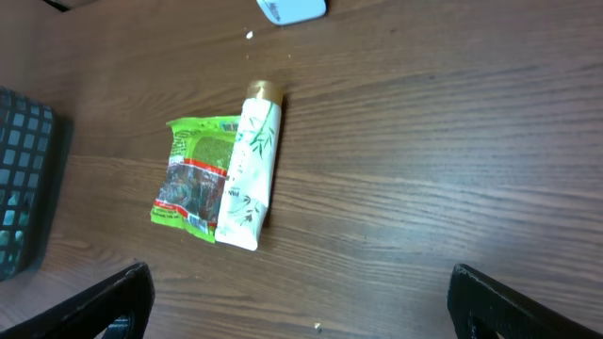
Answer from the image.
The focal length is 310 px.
Along the gripper's pointing direction, how far is the fingertip plane from the green packet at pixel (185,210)?
a. 0.29 m b. 0.19 m c. 0.12 m
a

Lateral offset, tool tip to the green packet?
a. right 0.16 m b. left 0.16 m
b

